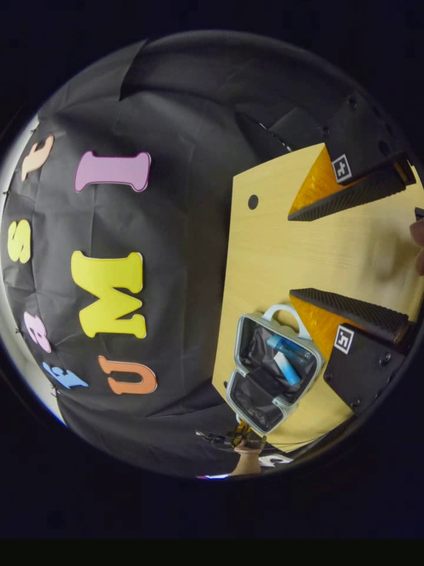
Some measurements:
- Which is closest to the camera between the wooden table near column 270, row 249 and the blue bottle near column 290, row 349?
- the blue bottle
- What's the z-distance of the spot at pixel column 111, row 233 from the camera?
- approximately 22.4 inches
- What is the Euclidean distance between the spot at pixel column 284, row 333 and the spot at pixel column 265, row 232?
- approximately 12.5 inches
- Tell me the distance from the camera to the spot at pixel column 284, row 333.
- approximately 16.4 inches
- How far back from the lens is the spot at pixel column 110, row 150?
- approximately 18.7 inches
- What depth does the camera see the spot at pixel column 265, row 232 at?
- approximately 22.2 inches
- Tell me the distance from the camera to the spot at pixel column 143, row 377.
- approximately 31.1 inches
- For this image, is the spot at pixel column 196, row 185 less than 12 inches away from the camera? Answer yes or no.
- no
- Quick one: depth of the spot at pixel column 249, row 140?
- approximately 28.4 inches
